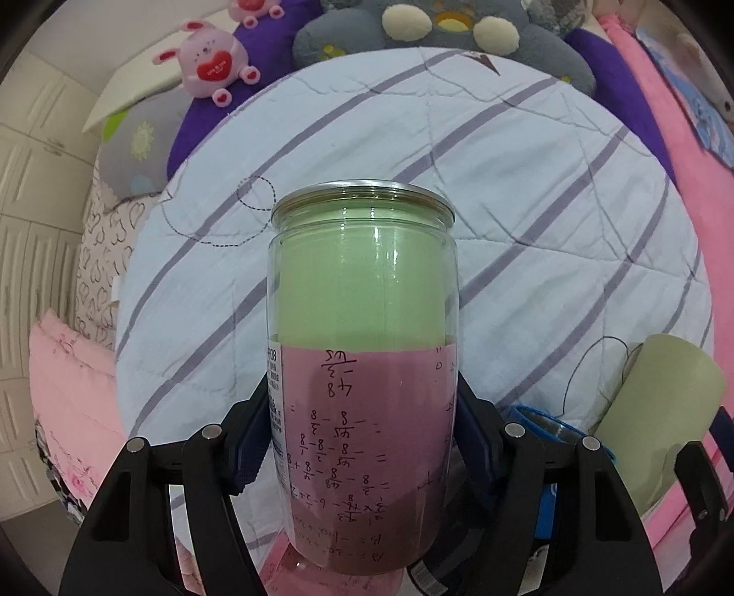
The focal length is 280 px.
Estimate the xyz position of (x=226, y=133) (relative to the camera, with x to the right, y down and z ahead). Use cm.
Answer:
(-9.7, -12.2, 16.2)

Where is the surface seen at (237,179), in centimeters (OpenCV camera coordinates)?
(-7.9, -7.8, 15.7)

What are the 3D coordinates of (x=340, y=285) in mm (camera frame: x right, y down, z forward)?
(-5, -4, 74)

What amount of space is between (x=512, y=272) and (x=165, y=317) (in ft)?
0.72

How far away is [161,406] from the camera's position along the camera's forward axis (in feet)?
0.53

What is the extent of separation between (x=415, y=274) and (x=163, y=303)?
0.17m

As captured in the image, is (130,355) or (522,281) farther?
(130,355)

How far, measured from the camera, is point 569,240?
0.423 feet

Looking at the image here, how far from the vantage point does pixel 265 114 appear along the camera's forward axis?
0.16m

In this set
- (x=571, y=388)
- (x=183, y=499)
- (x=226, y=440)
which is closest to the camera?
(x=226, y=440)

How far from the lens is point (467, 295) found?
0.14 m

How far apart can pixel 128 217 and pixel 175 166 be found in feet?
2.02

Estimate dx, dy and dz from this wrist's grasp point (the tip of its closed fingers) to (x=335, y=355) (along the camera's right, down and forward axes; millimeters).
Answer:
(-6, -21, -58)

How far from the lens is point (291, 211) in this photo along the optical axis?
0.264ft

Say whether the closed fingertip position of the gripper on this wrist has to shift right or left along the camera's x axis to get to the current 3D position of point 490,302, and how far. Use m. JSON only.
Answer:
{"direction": "right", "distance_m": 0.067}

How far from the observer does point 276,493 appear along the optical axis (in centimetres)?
14.7

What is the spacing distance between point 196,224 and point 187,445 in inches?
5.79

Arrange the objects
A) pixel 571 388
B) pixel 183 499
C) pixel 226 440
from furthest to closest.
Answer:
pixel 183 499
pixel 571 388
pixel 226 440

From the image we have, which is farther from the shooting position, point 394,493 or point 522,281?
point 522,281

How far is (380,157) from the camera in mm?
145

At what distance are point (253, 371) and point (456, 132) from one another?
18.4 cm

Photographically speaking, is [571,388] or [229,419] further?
[571,388]

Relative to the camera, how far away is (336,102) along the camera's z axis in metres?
0.15

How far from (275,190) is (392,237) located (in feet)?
0.35

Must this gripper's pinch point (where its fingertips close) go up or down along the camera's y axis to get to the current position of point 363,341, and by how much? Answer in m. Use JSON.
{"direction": "up", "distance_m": 0.024}

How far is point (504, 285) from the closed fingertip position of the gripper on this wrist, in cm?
8.7

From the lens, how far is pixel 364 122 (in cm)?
14.7
